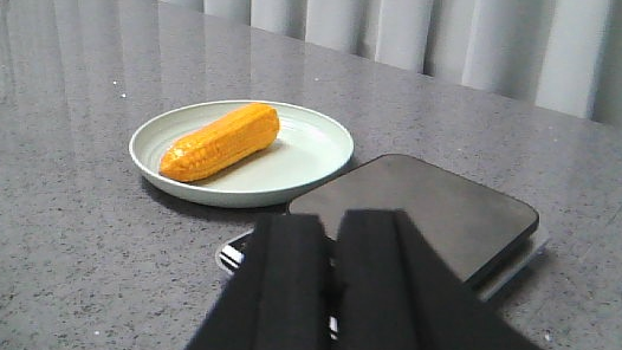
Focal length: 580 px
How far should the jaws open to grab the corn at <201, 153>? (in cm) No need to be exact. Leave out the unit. 4
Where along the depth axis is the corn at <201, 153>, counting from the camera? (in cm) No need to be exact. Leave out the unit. 49
